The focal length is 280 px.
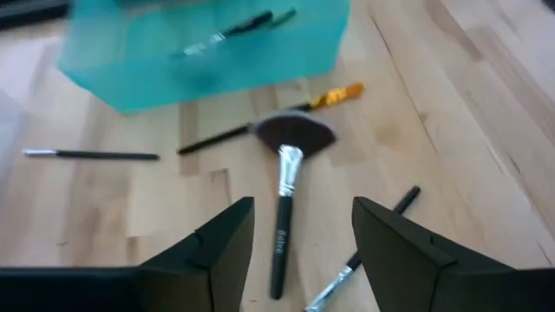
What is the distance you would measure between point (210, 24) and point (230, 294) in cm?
34.1

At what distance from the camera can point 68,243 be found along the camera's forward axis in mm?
227

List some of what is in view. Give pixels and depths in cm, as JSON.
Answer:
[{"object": "fat-headed brush", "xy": [284, 187], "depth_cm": 22.7}]

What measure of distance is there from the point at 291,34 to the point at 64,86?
269 mm

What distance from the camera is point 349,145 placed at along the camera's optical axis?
9.65 inches

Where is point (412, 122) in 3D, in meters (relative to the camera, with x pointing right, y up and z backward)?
(0.118, 0.032, -0.250)

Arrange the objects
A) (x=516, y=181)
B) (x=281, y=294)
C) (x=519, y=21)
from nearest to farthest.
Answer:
1. (x=281, y=294)
2. (x=516, y=181)
3. (x=519, y=21)

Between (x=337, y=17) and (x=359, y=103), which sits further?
(x=359, y=103)

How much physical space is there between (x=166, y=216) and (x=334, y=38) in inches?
8.27

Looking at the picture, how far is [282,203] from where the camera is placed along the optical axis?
8.70 inches

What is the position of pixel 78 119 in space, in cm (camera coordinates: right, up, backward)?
(-21.0, 4.1, -29.1)

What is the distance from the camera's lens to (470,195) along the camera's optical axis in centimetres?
21.4

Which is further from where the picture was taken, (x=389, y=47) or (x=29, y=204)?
(x=389, y=47)

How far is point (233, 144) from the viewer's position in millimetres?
257

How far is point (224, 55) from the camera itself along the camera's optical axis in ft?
0.798

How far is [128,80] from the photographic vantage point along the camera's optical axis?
0.249 m

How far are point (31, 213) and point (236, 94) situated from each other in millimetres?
211

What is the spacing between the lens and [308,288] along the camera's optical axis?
0.640 ft
